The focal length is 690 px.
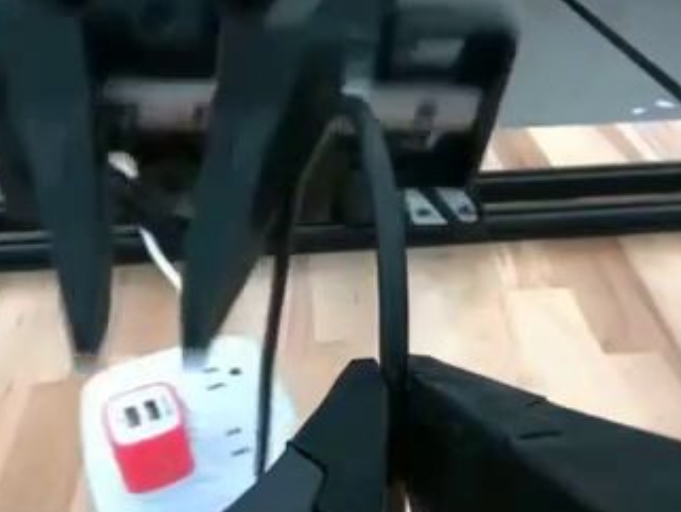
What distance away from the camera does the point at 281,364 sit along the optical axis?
427 millimetres

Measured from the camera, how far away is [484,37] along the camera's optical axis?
196 millimetres

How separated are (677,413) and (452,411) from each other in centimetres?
36.8

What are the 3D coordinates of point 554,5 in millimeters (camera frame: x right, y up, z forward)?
(1010, 1185, 3308)

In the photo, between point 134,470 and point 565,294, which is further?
point 565,294

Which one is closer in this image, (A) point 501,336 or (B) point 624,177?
(A) point 501,336

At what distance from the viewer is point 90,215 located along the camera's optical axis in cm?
12.4

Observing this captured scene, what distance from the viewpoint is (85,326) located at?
0.122 metres

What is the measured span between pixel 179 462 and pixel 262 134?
0.212 meters

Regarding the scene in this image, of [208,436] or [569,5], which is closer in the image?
[208,436]

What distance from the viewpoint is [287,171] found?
13.9 cm

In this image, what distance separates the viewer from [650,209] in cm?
53.5

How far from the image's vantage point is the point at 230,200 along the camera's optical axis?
0.127 m

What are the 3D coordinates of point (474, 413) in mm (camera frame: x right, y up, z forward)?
(15, -17, 76)

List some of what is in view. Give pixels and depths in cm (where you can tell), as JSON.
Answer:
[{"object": "red charger", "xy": [147, 438], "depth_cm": 28.8}, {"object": "black cable", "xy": [389, 253]}]

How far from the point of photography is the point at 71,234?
12.4 cm

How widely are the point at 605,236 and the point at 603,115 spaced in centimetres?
200.0

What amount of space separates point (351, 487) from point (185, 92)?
0.397 ft
